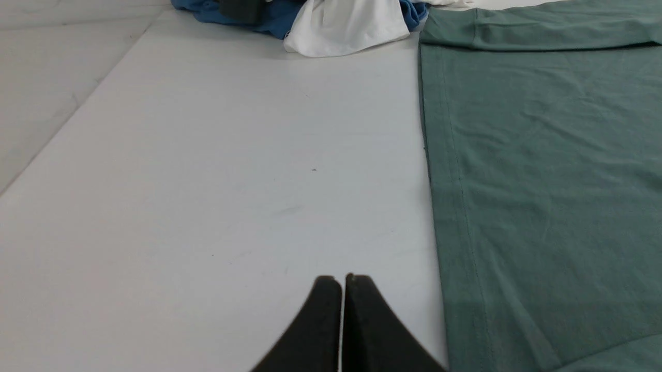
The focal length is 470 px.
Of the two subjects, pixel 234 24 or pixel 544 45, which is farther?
pixel 234 24

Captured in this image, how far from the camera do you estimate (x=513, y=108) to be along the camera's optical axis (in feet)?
1.350

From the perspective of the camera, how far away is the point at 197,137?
433 mm

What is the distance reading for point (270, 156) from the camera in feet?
1.302

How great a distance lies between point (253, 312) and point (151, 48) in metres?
0.470

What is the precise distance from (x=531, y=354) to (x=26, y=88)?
0.605 m

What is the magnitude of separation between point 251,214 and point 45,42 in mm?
548

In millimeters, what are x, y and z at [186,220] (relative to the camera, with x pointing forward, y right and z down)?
(343, -108, 21)

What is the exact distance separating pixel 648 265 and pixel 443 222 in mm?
118

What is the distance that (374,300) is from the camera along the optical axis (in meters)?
0.100

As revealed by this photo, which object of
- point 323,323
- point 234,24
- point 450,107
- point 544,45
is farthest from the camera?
point 234,24

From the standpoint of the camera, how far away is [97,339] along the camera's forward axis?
0.269 m

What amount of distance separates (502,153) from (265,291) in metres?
0.210

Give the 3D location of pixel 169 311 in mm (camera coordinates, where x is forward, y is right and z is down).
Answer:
(280, -98, 72)

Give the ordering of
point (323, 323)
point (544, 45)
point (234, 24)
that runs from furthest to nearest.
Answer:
point (234, 24) → point (544, 45) → point (323, 323)

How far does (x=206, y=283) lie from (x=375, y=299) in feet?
0.708

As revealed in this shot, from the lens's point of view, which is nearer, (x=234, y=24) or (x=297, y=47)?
(x=297, y=47)

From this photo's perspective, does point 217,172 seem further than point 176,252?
Yes

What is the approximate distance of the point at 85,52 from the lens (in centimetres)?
63.3

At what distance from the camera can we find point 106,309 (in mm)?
286

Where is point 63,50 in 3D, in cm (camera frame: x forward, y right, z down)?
(64.8, -37.2, -19.5)

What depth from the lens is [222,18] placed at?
25.29 inches

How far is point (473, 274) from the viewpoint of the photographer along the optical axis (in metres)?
0.277
